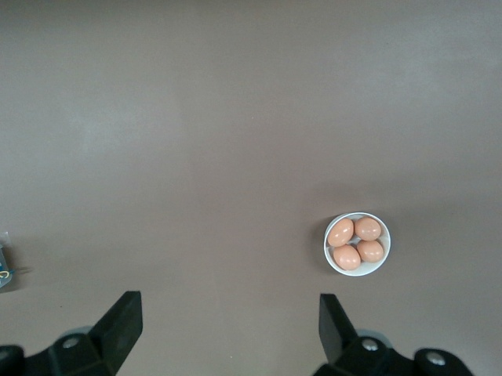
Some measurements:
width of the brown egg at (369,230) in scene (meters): 0.045
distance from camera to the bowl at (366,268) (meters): 0.553
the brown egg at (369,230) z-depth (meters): 0.530
